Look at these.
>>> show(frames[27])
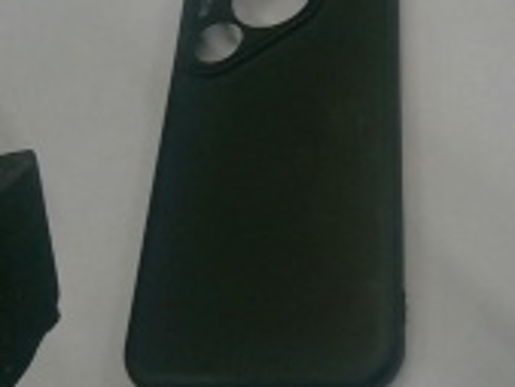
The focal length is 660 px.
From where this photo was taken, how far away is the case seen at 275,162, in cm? ~19.9 cm
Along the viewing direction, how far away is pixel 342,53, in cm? ~20.9 cm
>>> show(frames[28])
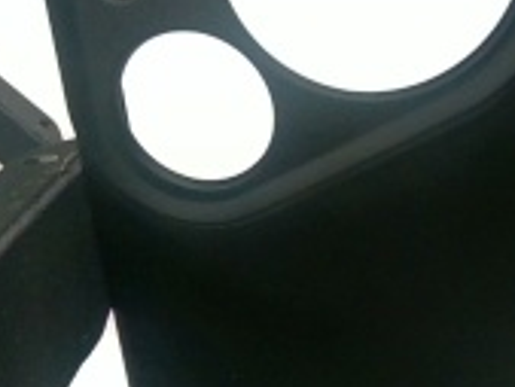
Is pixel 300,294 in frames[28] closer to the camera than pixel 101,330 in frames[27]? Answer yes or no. yes
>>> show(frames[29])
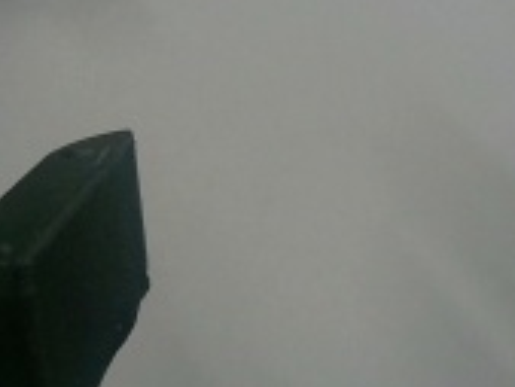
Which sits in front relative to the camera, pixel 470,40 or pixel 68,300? pixel 68,300
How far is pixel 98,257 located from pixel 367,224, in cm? ~12.2 cm
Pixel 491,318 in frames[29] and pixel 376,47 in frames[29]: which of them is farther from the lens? pixel 376,47 in frames[29]
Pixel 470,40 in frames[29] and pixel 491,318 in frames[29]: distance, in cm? ~9.5 cm
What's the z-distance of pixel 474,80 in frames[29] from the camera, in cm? ~20.8 cm
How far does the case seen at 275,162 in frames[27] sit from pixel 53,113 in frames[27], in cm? ~9.9 cm
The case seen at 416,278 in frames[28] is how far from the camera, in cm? ~8.1 cm
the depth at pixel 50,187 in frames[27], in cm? ~23.8 cm
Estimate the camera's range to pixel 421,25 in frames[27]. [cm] ~21.7 cm
